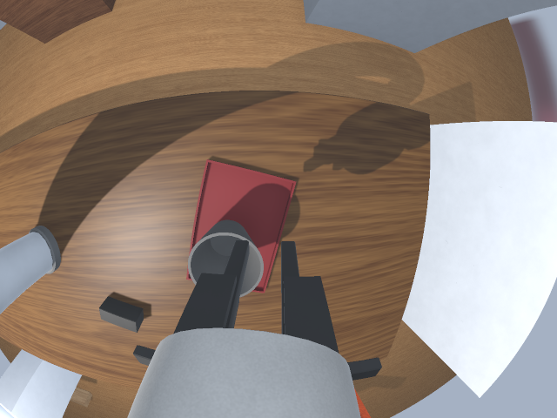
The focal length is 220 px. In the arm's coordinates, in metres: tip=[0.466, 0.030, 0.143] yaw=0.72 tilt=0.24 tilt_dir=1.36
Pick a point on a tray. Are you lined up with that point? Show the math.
Tray: pixel (244, 206)
Going straight down, the gripper lands at: (252, 209)
Error right in the image ≈ -0.012 m
Error up in the image ≈ 0.005 m
Image right, in the arm's axes = (cos(yaw), sin(yaw)) = (cos(0.72), sin(0.72)) = (0.752, 0.659)
Image up, in the arm's axes = (-sin(yaw), cos(yaw)) = (-0.659, 0.752)
Move = error right · image right + error up · image up = -0.012 · (0.752, 0.659) + 0.005 · (-0.659, 0.752) = (-0.012, -0.004) m
Goal = tip + move = (0.466, 0.030) + (-0.012, -0.004) = (0.454, 0.026) m
Distance to move = √((-0.012)² + (-0.004)²) = 0.013 m
Lined up (within 0.02 m)? 0.013 < 0.02, so yes
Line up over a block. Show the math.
Block: pixel (122, 313)
Going straight down, the gripper lands at: (252, 209)
Error right in the image ≈ -0.225 m
Error up in the image ≈ -0.158 m
Image right, in the arm's axes = (cos(yaw), sin(yaw)) = (cos(0.72), sin(0.72)) = (0.752, 0.659)
Image up, in the arm's axes = (-sin(yaw), cos(yaw)) = (-0.659, 0.752)
Move = error right · image right + error up · image up = -0.225 · (0.752, 0.659) + (-0.158) · (-0.659, 0.752) = (-0.065, -0.267) m
Goal = tip + move = (0.466, 0.030) + (-0.065, -0.267) = (0.401, -0.237) m
Distance to move = √((-0.065)² + (-0.267)²) = 0.275 m
Lined up before the move (within 0.02 m)? 0.275 ≥ 0.02, so no
